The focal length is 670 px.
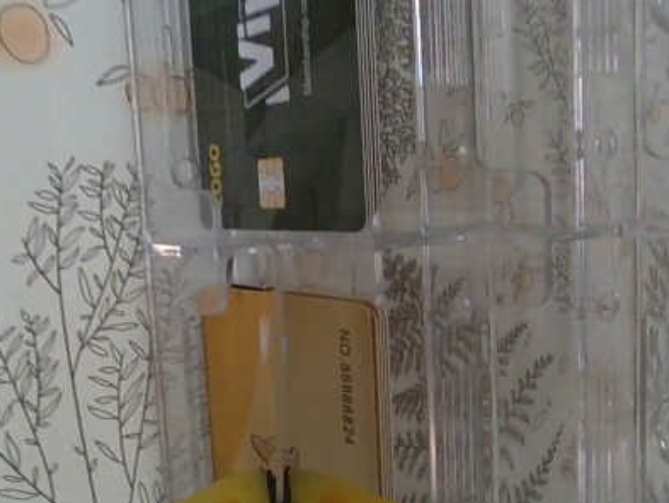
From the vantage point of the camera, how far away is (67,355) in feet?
0.498

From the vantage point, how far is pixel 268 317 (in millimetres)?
146

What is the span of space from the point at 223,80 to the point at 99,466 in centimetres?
9.7

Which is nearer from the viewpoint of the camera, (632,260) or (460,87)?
(460,87)

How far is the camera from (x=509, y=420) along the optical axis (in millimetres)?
245

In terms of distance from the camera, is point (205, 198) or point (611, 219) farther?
point (611, 219)

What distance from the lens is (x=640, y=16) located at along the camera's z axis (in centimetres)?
27.5

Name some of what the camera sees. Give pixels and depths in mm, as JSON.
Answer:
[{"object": "orange-tan card", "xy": [308, 375], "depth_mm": 136}, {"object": "black credit card", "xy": [274, 34], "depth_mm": 135}]

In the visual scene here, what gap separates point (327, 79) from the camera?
0.416 feet

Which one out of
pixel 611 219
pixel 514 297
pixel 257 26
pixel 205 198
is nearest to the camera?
pixel 257 26

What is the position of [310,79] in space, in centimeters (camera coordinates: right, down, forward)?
(-0.5, -3.3, 13.0)

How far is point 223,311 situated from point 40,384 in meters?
0.046

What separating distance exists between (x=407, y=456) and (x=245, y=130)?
0.125m

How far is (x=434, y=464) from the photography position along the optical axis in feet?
0.736

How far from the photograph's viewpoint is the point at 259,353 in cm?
14.8

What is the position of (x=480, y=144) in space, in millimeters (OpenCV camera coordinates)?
(48, -36, 227)

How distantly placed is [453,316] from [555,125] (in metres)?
0.082

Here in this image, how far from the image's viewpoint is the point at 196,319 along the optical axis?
0.170m
